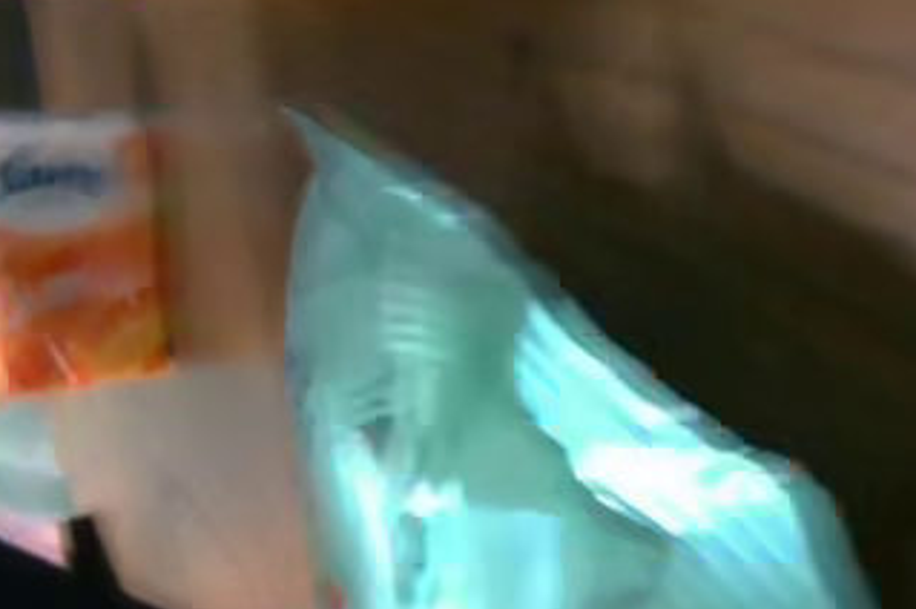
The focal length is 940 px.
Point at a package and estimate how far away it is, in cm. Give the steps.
Pixel: (38, 179)
Edge pixels: (31, 116), (56, 388)
Size in the image = √((56 − 31)² + (388 − 116)²) = 273 px
Actual size ≈ 7.3 cm
Distance = focal length × actual size / size in the image = 940 × 7.3 / 273 = 25.1 cm
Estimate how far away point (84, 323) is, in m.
0.257
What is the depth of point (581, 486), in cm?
8.7
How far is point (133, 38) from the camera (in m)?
0.243
